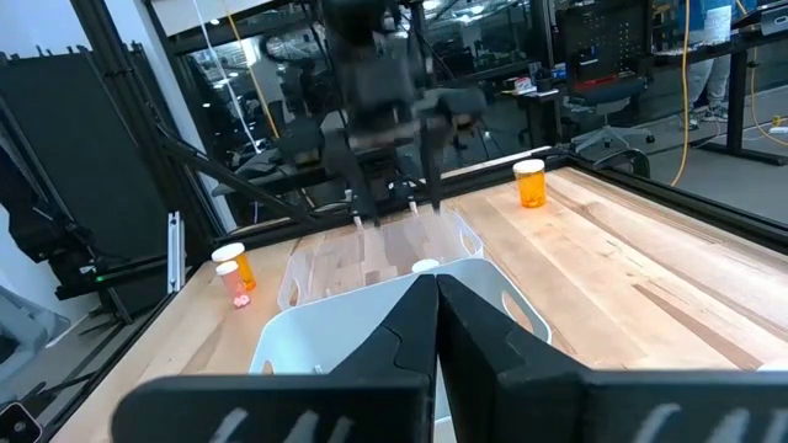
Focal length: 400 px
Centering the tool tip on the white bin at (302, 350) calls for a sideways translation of 9.7 centimetres left.
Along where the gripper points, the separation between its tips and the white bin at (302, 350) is 18.4 centimetres.
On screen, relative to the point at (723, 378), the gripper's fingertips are higher.
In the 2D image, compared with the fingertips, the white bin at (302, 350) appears lower.
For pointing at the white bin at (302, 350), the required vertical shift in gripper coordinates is down.
